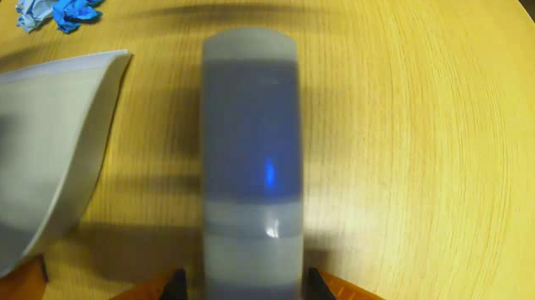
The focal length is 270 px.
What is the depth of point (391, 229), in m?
0.13
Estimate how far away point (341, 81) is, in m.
0.13
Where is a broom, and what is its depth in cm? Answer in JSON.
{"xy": [251, 187], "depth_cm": 10.1}
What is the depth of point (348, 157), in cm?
13.3
